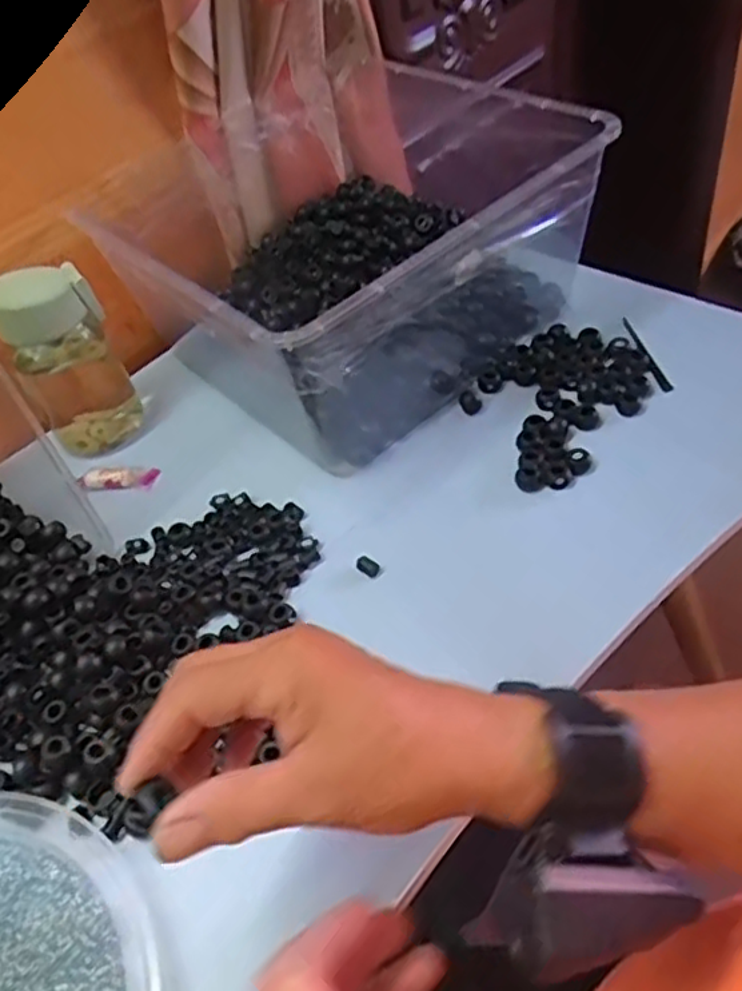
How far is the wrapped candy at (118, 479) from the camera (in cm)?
59.1
